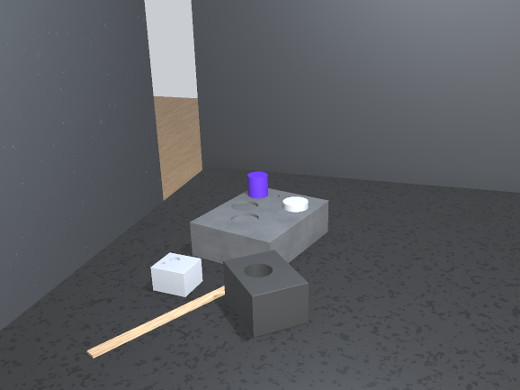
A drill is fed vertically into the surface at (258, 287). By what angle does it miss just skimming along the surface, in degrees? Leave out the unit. 90
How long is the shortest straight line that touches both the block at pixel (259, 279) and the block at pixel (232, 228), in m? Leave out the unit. 0.032
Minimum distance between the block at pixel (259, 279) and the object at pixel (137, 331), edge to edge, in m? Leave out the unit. 0.010
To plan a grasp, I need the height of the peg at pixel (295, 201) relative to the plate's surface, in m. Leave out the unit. 0.012
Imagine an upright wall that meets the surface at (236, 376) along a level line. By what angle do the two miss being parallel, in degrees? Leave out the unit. 90
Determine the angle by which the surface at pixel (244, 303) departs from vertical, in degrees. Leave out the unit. 0
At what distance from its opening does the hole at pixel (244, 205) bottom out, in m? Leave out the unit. 0.006
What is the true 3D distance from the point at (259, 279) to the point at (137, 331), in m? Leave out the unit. 0.194
